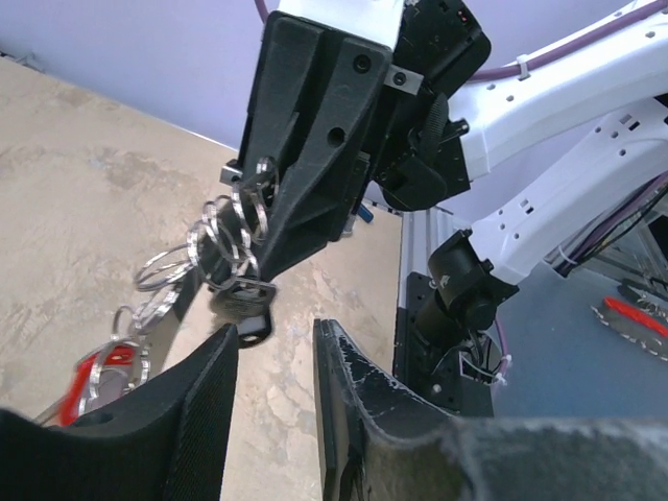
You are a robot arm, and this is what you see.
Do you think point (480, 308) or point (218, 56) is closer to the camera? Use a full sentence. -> Of point (480, 308) and point (218, 56), nearest the camera position is point (480, 308).
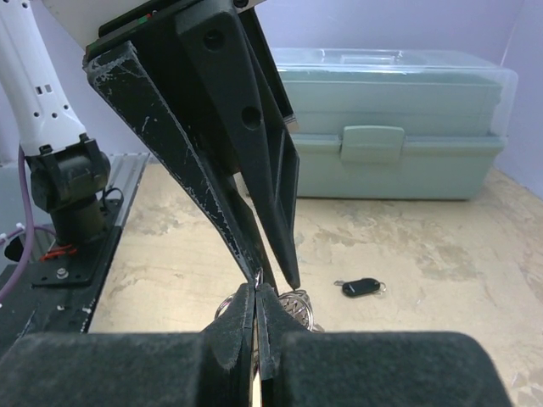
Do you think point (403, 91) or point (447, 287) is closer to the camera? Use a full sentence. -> Of point (403, 91) and point (447, 287), nearest the camera position is point (447, 287).
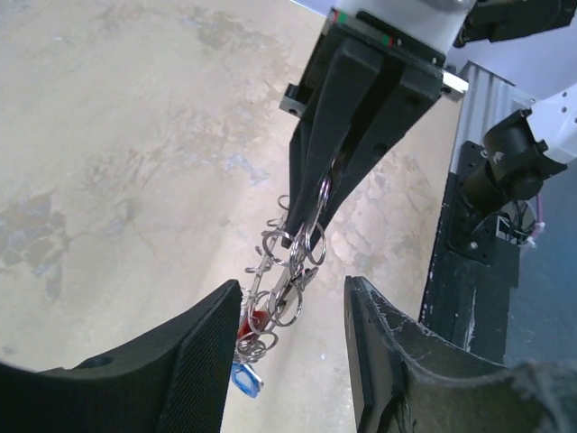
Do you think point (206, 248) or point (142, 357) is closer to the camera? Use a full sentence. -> Of point (206, 248) and point (142, 357), nearest the camera position is point (142, 357).
